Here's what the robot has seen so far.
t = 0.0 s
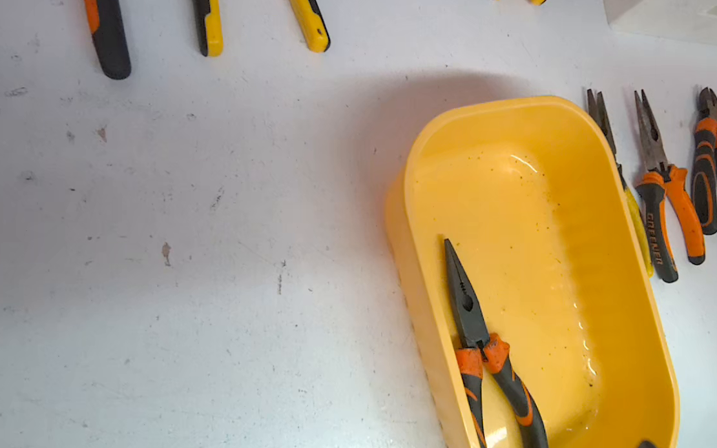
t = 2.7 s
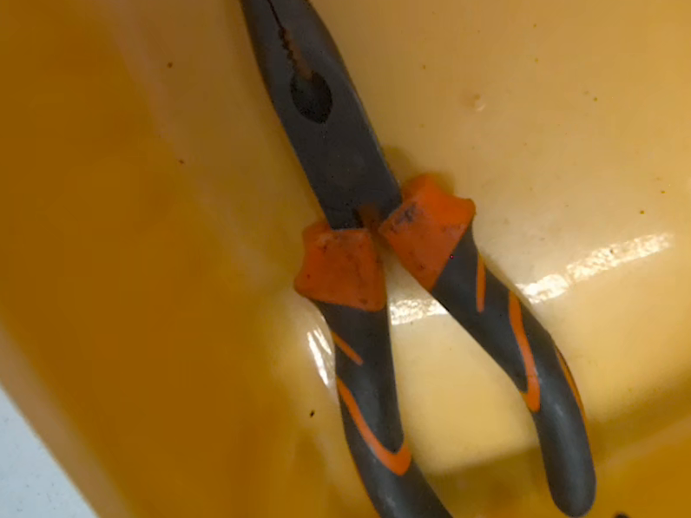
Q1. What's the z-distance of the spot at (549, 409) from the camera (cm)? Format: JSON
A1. {"result_cm": 14.2}

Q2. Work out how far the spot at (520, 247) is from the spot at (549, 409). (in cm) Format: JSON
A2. {"result_cm": 3.9}

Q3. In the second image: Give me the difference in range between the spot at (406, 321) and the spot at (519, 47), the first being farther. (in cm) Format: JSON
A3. {"result_cm": 2.4}

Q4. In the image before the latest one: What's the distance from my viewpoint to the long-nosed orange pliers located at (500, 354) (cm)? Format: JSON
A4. {"result_cm": 26.7}

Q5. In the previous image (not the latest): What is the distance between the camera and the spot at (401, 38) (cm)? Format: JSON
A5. {"result_cm": 30.9}

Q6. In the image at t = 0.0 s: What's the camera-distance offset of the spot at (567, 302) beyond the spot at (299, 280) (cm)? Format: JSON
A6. {"result_cm": 4.4}

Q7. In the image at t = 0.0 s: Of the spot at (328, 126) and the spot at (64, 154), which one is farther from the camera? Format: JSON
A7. {"result": "spot at (328, 126)"}

